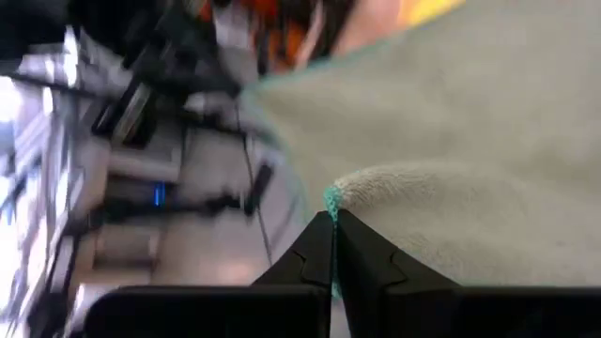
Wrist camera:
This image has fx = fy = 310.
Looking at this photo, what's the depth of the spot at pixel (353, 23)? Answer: 63.0 cm
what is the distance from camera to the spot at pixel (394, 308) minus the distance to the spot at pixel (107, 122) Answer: -19.8 cm
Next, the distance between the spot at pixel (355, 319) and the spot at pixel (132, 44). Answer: 25.2 cm
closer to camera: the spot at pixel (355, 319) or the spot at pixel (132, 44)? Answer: the spot at pixel (355, 319)
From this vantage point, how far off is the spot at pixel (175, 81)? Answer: 23.6 cm
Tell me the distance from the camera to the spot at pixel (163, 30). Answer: 23.1 cm
